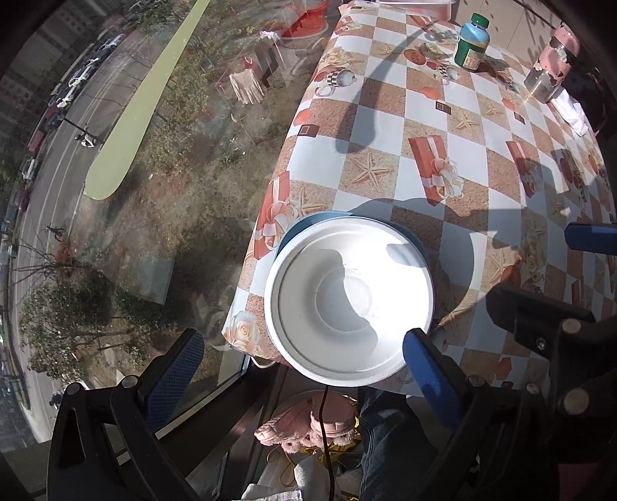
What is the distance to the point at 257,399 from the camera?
0.50 m

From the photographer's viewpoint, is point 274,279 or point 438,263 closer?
point 274,279

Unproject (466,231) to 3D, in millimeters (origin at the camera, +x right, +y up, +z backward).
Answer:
(189, 36, -229)

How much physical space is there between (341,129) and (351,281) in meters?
0.18

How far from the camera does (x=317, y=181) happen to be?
246 mm

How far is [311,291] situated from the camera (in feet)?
0.69

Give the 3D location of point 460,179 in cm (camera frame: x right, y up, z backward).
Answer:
(19.2, 10.1, -23.4)

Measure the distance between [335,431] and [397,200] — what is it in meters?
0.56

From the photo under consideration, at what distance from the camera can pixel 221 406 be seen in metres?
0.39

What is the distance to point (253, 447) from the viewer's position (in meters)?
0.56

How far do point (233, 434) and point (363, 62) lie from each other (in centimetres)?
68.7

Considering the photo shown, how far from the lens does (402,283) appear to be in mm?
181

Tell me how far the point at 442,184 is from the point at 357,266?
15.2 centimetres

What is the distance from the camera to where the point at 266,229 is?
0.816 feet

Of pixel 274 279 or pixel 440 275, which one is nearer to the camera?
pixel 274 279

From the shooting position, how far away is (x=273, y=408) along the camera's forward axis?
66.8cm

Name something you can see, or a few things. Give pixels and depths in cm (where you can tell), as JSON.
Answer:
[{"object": "white bowl", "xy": [347, 301], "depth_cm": 21.3}, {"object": "checked table", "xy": [424, 169], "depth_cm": 23.7}, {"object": "blue bowl", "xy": [303, 225]}, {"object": "pink-topped steel cup", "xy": [547, 73]}, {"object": "green bottle", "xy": [472, 42]}]

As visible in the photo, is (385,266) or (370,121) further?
(370,121)
